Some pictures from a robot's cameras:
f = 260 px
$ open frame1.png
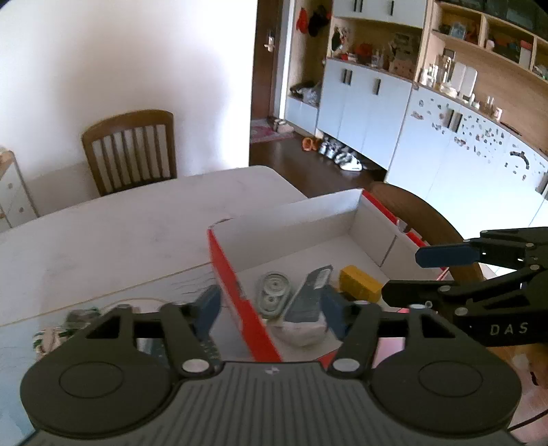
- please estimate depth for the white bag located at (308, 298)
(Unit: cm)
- 33.3 cm.
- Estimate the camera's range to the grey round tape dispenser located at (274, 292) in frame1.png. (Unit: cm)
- Its depth is about 37.8 cm.
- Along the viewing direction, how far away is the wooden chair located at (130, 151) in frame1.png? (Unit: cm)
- It's roughly 108.1 cm from the lens.
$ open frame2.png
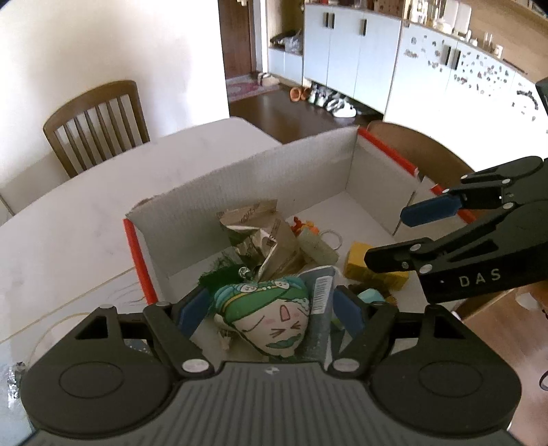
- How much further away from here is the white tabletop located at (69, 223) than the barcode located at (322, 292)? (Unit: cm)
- Just about 15.0 cm.
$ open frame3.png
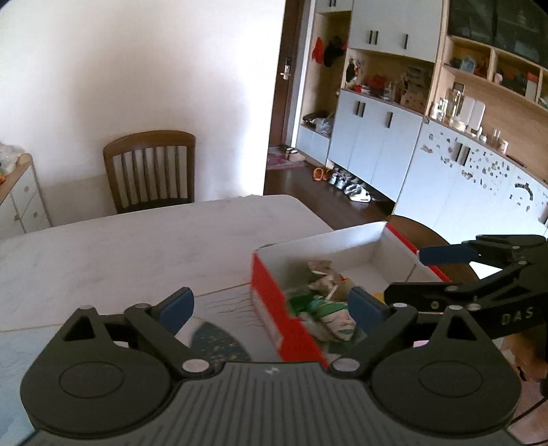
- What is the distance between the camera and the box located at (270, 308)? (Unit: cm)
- 34.5 cm or so.
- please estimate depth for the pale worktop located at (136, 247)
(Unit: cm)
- Its depth is about 49.1 cm.
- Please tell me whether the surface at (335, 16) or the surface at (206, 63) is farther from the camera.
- The surface at (335, 16) is further.
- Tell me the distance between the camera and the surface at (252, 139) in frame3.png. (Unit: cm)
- Roughly 137.0 cm.
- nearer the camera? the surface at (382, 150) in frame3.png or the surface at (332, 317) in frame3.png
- the surface at (332, 317) in frame3.png
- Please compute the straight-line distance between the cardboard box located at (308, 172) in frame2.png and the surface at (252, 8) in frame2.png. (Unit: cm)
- Close to 299.8 cm.
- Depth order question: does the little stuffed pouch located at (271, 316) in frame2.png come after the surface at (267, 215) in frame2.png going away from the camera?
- no
